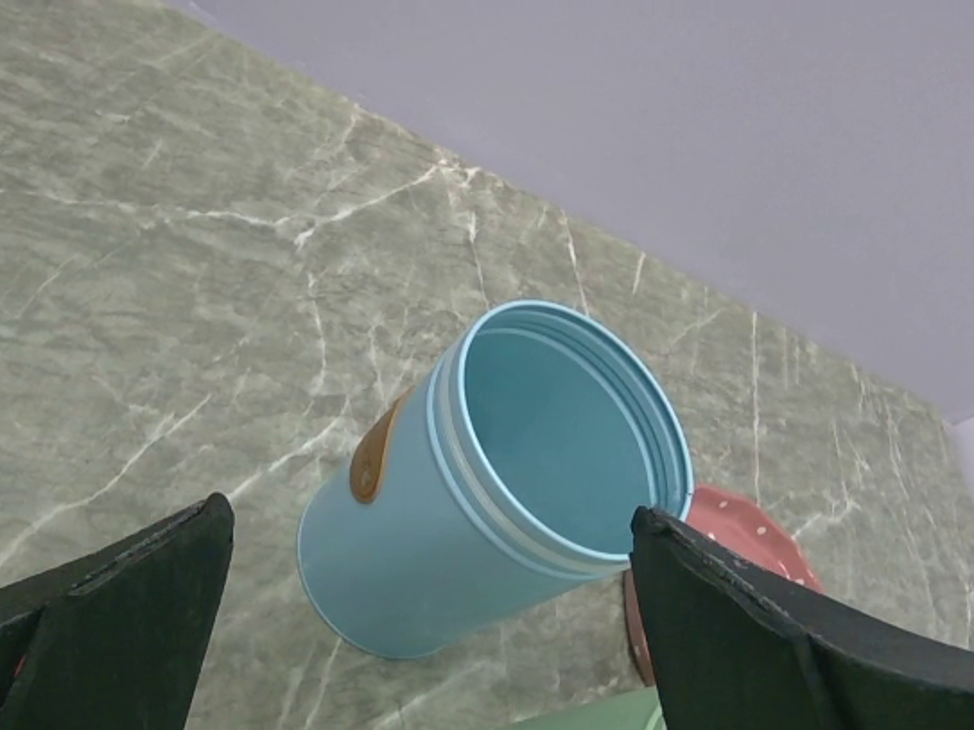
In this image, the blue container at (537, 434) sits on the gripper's right.
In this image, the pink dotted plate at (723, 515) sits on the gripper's right.
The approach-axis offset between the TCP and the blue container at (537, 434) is 13 cm.
